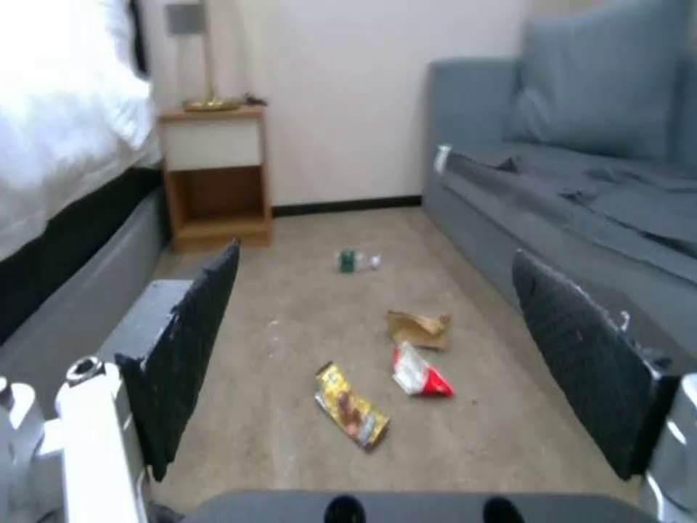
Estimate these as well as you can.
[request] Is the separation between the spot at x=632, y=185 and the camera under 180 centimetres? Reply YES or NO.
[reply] YES.
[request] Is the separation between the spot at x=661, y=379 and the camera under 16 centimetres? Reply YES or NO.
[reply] YES.
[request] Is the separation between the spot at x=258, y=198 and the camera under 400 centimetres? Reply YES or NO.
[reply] YES.
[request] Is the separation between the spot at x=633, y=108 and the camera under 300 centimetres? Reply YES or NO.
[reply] YES.
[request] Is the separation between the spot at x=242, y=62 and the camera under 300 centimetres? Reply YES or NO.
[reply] YES.
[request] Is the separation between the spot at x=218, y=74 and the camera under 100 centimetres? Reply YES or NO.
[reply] NO.
